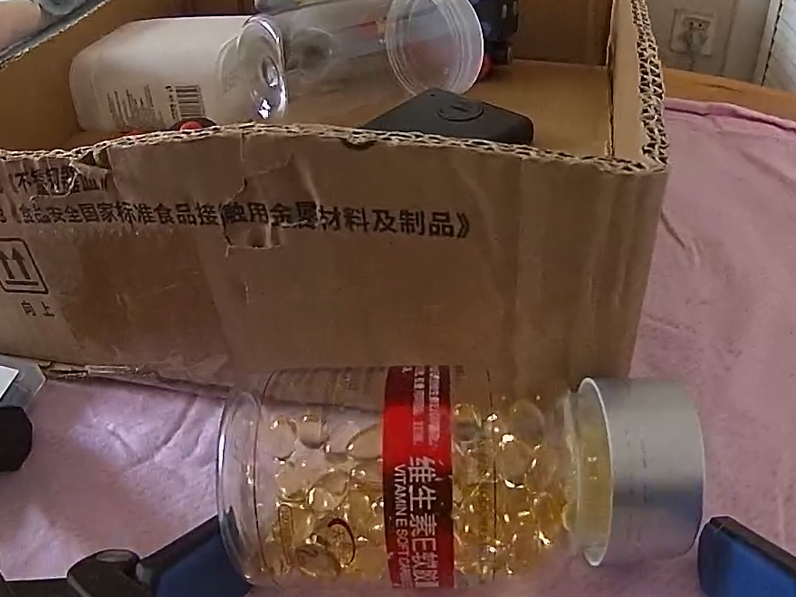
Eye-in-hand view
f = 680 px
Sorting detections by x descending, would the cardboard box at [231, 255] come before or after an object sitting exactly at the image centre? After
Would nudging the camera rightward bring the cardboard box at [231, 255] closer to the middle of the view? No
